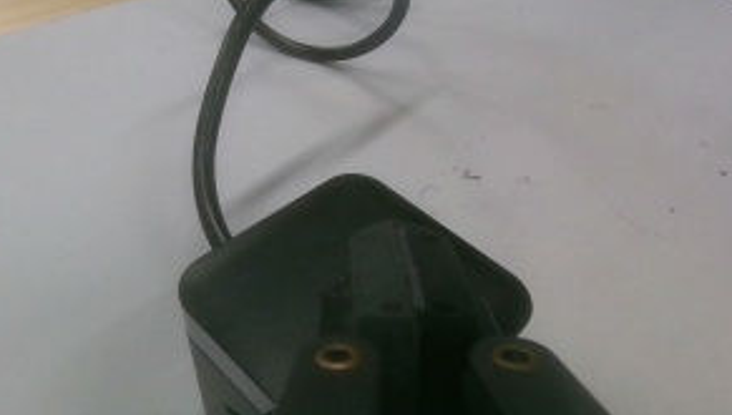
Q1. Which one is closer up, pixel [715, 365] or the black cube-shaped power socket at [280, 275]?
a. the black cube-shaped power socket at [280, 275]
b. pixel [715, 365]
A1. a

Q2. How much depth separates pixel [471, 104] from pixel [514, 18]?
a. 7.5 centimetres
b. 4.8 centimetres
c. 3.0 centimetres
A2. a

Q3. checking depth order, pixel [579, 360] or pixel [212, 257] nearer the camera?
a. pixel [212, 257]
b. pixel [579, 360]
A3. a

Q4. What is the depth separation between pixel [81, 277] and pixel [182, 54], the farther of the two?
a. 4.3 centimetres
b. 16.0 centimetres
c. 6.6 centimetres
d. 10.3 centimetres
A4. d

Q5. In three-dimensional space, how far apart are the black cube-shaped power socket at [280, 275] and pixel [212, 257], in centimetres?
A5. 1.6 centimetres

